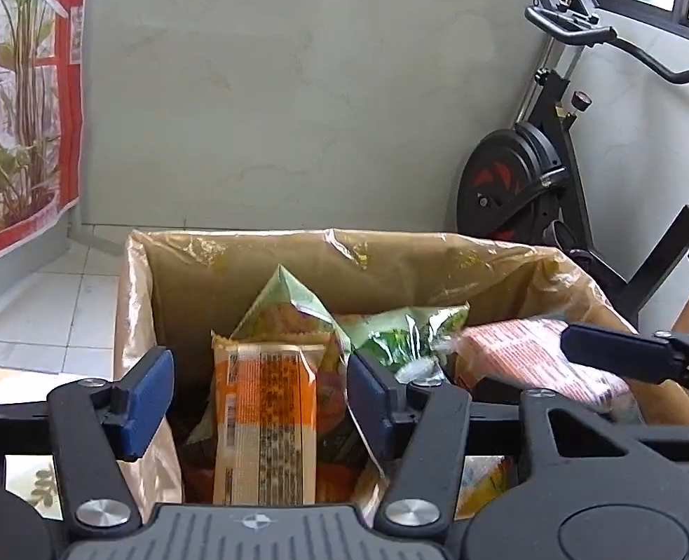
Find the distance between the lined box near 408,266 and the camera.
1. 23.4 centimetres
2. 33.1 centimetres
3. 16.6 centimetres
2. 33.1 centimetres
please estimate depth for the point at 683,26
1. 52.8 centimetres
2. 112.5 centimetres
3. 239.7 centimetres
2. 112.5 centimetres
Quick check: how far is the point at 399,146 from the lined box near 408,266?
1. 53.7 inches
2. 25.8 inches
1. 53.7 inches
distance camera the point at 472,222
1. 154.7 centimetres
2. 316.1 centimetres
1. 154.7 centimetres
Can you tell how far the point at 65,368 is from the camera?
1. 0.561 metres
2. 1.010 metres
2. 1.010 metres
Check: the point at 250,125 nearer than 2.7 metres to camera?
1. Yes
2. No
1. Yes
